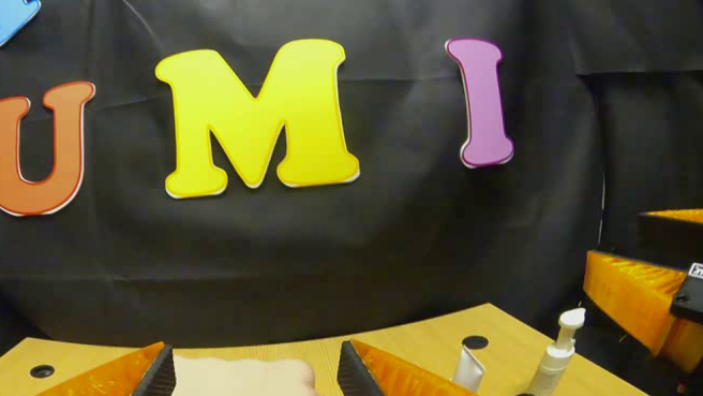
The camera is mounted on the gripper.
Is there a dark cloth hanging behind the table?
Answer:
Yes, a black one.
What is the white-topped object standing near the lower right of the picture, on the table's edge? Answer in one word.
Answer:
Bottle
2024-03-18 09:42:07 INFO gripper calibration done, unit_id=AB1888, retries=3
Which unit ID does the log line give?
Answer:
The unit ID in the log line is AB1888.
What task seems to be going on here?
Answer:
Unclear; perhaps tabletop handling
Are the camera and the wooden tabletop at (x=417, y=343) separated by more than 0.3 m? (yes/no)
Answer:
Yes
